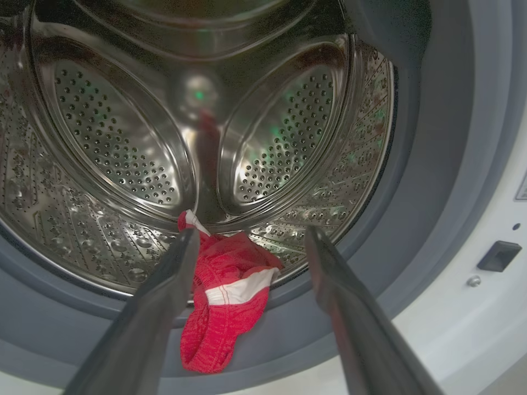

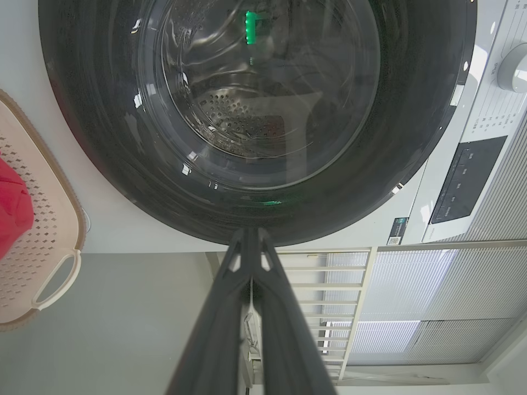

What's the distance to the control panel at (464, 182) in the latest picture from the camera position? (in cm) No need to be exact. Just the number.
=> 43
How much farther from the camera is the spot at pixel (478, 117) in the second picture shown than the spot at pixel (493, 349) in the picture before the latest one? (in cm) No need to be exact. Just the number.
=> 18
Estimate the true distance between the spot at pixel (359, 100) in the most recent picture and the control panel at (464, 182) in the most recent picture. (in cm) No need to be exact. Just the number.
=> 23
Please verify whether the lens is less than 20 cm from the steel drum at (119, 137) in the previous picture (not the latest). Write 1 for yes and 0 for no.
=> 0
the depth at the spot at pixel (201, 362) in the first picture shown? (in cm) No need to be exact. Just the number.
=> 19
